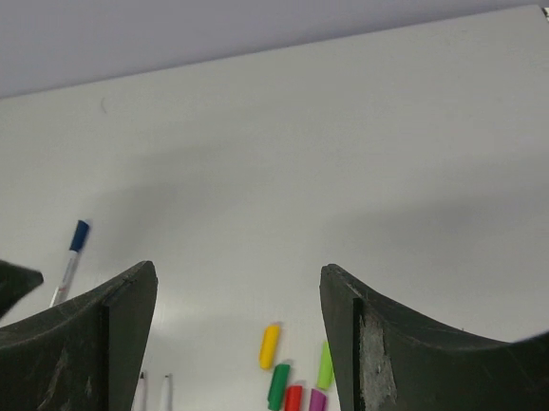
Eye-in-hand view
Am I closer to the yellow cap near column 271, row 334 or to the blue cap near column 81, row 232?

The yellow cap.

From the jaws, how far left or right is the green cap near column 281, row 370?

3.0 cm right.

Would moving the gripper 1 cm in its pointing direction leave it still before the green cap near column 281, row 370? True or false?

True.

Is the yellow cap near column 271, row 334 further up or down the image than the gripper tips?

Down.

